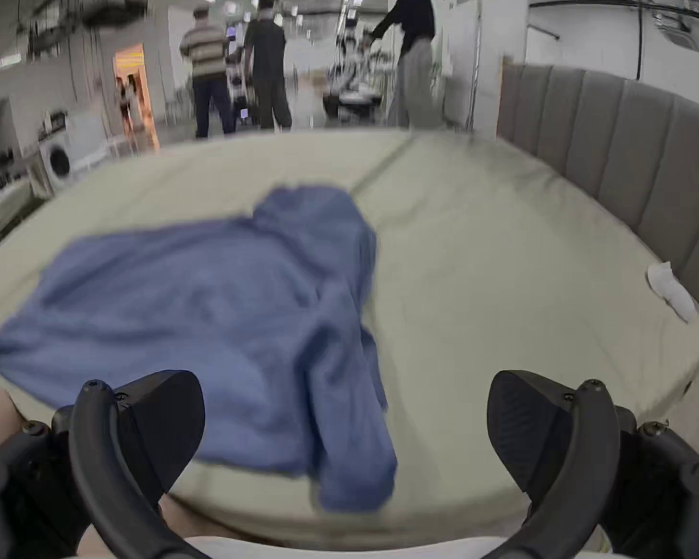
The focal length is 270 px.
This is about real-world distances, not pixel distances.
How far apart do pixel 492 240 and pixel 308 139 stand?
0.79m

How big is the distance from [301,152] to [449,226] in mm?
543

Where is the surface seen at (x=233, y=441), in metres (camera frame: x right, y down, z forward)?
(-0.092, 0.133, 0.185)

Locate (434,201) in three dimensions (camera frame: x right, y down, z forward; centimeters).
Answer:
(16.5, -14.8, 49.9)

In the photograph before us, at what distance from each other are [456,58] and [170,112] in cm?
650.9

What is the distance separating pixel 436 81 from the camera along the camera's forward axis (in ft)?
9.95

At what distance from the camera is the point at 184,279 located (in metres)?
0.33

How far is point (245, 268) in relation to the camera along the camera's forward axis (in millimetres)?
335

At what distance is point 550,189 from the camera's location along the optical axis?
1.847ft

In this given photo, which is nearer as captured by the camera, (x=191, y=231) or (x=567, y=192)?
(x=191, y=231)

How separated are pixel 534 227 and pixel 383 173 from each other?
1.180ft

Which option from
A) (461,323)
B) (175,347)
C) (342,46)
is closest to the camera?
(175,347)

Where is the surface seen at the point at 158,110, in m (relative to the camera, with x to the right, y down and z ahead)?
(-5.078, -4.307, 5.058)

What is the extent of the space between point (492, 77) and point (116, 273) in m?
3.46

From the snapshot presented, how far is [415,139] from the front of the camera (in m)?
0.89

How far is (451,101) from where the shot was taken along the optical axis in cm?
331.0

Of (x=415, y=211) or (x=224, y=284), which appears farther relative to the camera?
(x=415, y=211)

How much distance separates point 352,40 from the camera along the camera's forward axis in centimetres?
282.1

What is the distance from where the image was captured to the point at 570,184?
59.7 centimetres

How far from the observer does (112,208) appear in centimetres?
53.3

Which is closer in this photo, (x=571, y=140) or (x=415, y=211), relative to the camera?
(x=415, y=211)

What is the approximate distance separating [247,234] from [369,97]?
13.658 feet

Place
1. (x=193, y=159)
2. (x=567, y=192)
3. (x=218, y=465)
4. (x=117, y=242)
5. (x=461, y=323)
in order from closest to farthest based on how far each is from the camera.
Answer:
(x=218, y=465) → (x=461, y=323) → (x=117, y=242) → (x=567, y=192) → (x=193, y=159)
